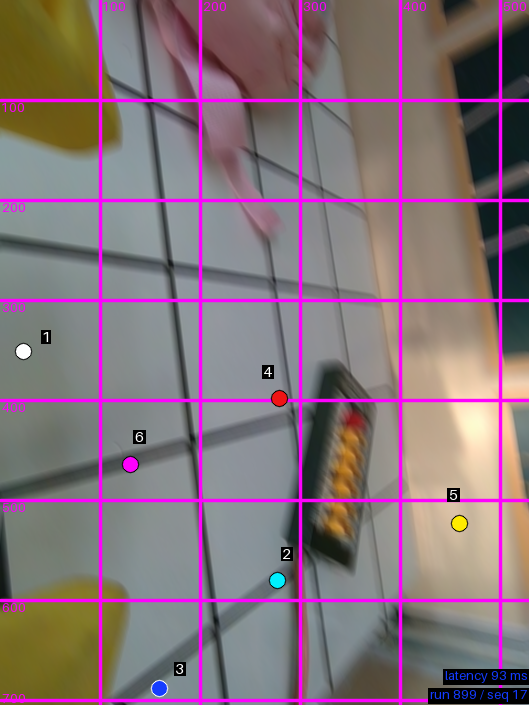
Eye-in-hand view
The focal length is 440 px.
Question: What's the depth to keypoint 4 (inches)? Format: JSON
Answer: {"value_in": 12.2}

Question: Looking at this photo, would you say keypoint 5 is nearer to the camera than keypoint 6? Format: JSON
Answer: {"value": false}

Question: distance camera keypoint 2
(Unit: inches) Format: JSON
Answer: {"value_in": 11.0}

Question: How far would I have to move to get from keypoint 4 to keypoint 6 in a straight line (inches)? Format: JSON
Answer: {"value_in": 5.1}

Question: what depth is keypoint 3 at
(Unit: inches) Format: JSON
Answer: {"value_in": 8.0}

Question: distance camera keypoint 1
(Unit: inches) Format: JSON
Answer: {"value_in": 7.0}

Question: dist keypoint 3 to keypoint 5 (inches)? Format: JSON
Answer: {"value_in": 13.5}

